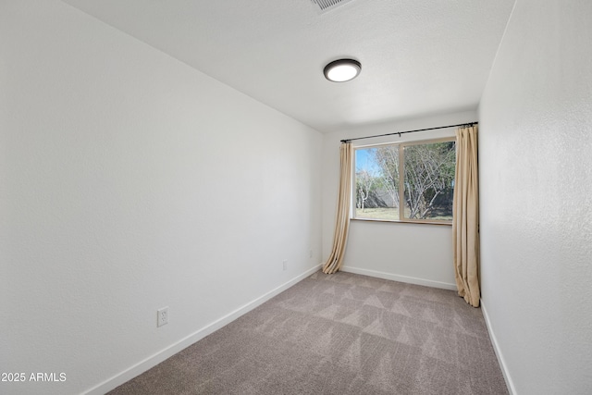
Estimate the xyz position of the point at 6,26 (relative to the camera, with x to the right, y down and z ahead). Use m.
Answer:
(-1.46, -0.87, 1.25)

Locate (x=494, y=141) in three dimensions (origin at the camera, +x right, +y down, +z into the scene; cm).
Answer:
(162, -46, 202)

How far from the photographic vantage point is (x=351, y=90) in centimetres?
256

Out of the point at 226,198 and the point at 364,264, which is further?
the point at 364,264

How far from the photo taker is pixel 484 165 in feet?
8.45

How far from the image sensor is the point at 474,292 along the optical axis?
2873mm

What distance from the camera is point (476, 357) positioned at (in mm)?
1923

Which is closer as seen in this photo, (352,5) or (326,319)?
(352,5)

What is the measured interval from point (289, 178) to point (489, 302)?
2.52m

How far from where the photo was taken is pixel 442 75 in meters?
2.25

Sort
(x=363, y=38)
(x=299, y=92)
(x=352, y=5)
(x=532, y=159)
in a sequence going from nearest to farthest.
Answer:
(x=532, y=159), (x=352, y=5), (x=363, y=38), (x=299, y=92)

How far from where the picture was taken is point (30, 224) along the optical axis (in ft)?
4.32

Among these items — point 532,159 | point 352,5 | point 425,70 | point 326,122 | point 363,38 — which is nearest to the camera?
point 532,159

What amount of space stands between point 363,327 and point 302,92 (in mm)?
2445

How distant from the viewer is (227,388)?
1.62 metres

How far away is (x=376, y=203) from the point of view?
4.00 meters

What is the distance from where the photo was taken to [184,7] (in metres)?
1.47

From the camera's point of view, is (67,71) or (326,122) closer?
(67,71)

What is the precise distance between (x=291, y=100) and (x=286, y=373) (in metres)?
2.61

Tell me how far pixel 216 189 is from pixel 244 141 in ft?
2.11

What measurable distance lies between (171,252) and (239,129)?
1.37m

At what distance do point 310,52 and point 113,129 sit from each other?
4.92ft

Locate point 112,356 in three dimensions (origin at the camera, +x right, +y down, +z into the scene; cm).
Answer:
(-119, 103, 161)
